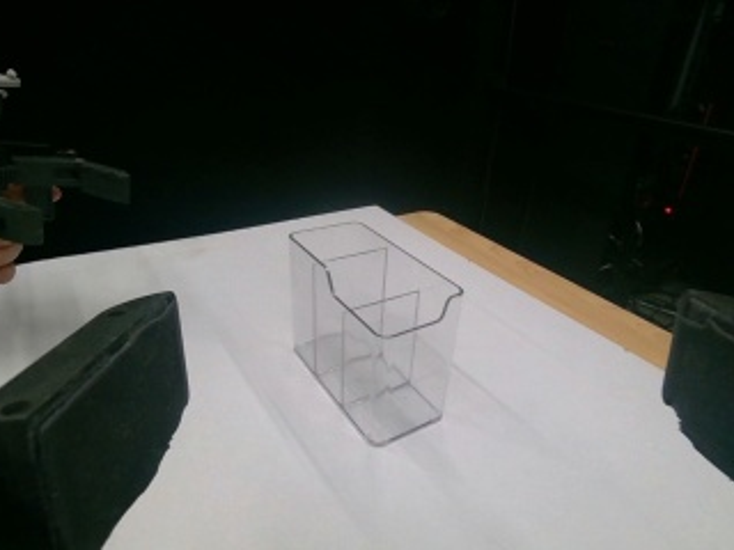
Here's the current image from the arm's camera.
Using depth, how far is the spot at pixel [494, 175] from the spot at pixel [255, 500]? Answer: ~1.47 metres
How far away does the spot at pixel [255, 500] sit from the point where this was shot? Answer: ~0.28 metres
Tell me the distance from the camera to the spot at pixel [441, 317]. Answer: ~0.30 metres
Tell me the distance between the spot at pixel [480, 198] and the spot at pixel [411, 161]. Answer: ~0.27 metres
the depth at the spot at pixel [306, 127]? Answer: ~1.29 metres
